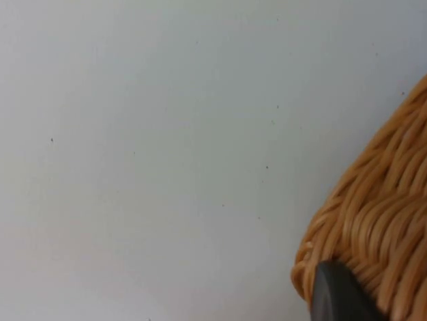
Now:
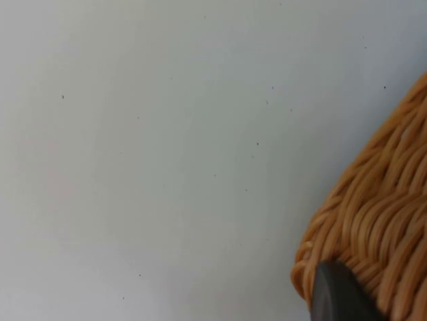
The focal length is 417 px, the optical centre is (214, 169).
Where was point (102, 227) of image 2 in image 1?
[110, 277]
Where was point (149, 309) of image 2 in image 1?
out of view
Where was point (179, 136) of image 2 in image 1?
[185, 172]
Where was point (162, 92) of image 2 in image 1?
[163, 129]
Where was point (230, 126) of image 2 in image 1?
[239, 157]
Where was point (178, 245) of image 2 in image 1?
[194, 290]
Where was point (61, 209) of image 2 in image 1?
[64, 261]
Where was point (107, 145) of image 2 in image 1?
[109, 189]
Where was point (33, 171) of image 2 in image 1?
[31, 223]
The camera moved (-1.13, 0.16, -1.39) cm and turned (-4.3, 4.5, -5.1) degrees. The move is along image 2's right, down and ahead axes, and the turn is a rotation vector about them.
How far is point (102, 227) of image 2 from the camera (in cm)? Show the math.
In image 1: (110, 277)
Lens distortion: small
With the camera's turn undone = (110, 277) rotated by (4.3, -4.5, 5.1) degrees = (68, 235)
Shift in x = 68 - 102 = -34 px
Pixels from centre = 68 - 214 = -146 px
Depth = (focal length * move right - pixels from centre * move ahead) / shift = (417 * (-1.13) - (-146) * (-1.39)) / (-34) = (-471.21 - 202.94) / (-34) = -674.15 / (-34) = 19.8 cm
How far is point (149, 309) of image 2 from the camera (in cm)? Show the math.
In image 1: out of view, so can't triangulate
Depth ~ 21.7 cm
